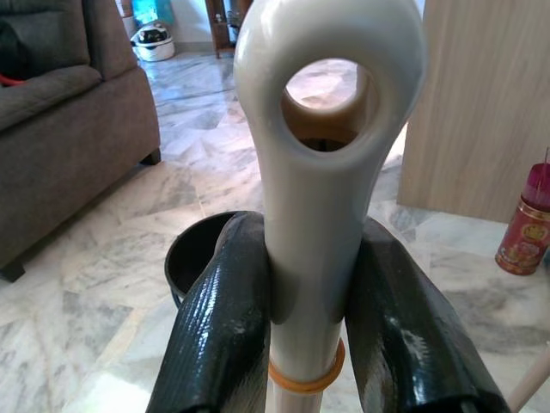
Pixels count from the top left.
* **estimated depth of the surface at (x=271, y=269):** 8 centimetres
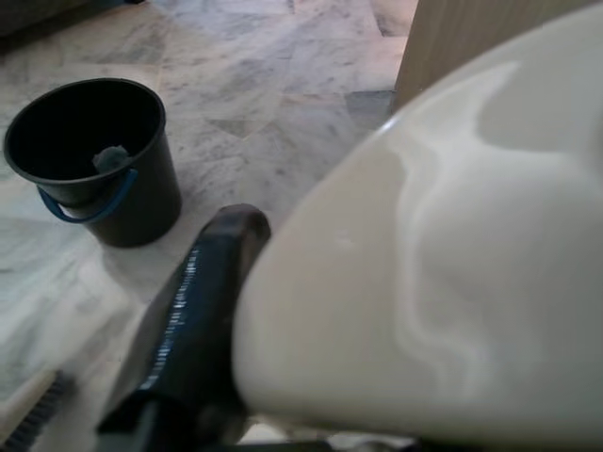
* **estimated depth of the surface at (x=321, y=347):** 8 centimetres
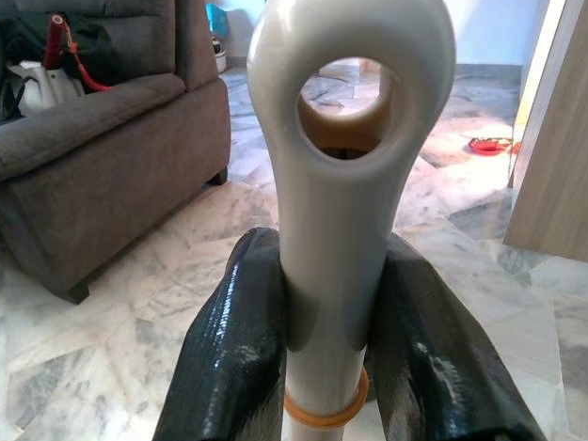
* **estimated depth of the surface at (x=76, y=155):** 100 centimetres
